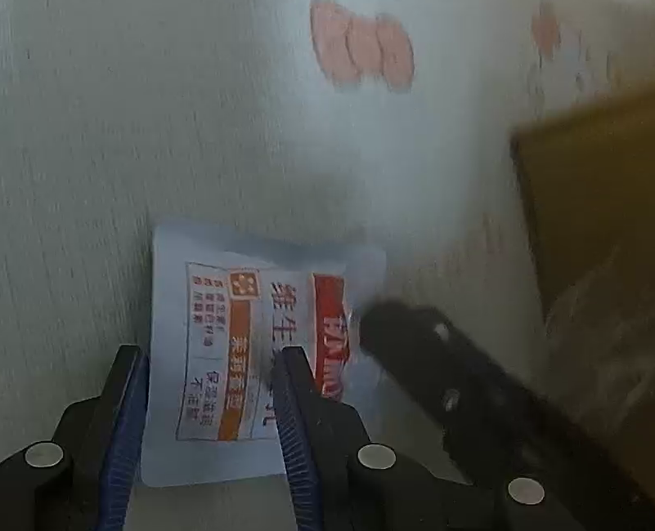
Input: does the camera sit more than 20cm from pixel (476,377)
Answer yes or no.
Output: no
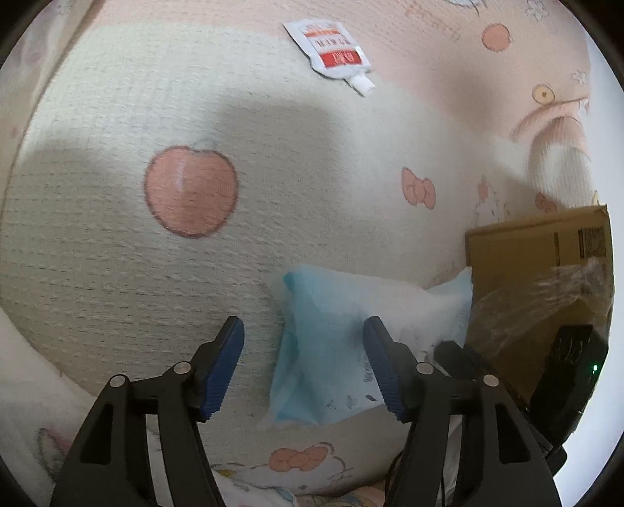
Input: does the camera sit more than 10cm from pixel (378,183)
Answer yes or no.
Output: yes
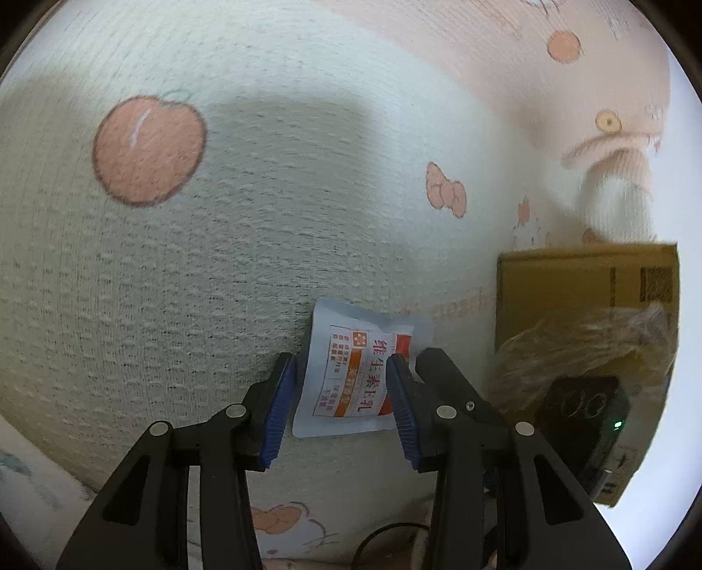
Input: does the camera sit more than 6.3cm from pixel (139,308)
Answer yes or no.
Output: yes
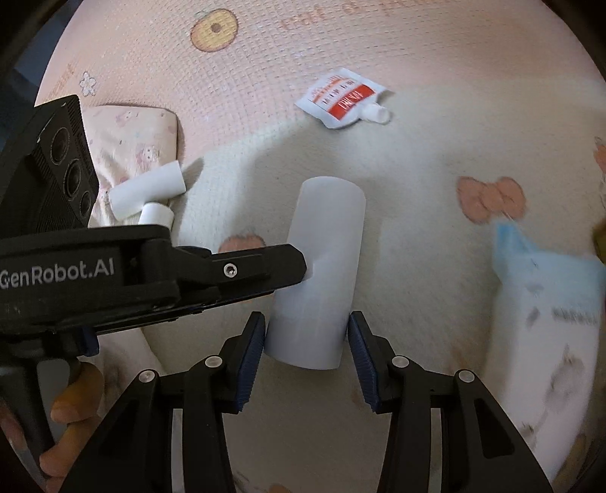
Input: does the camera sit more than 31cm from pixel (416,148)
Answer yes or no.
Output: no
